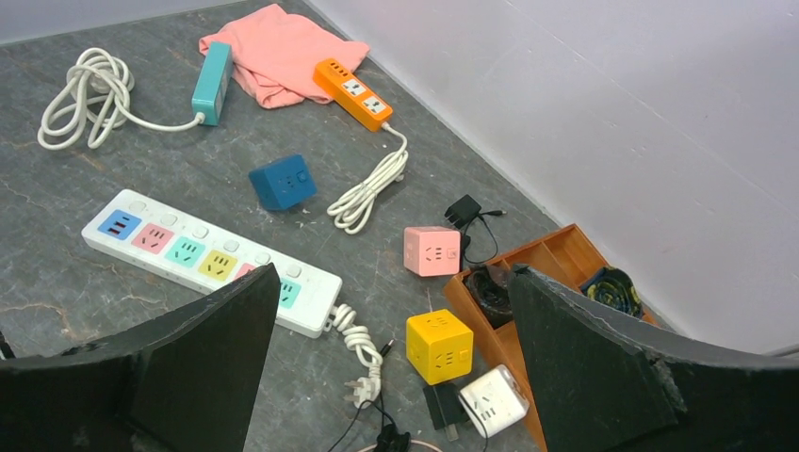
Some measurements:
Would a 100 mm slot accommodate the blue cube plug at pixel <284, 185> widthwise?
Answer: Yes
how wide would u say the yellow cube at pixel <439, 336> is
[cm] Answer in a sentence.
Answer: To grasp the yellow cube at pixel <439, 336>, the gripper must open about 8.5 cm.
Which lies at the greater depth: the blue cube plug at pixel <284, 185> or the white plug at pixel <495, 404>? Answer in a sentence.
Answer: Between the blue cube plug at pixel <284, 185> and the white plug at pixel <495, 404>, the more distant from the lens is the blue cube plug.
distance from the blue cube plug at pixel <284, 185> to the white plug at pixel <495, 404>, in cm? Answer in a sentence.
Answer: Measured in 3D, the distance from the blue cube plug at pixel <284, 185> to the white plug at pixel <495, 404> is 36.9 cm.
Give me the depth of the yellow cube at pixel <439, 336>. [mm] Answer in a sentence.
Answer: The yellow cube at pixel <439, 336> appears at a camera distance of 457 mm.
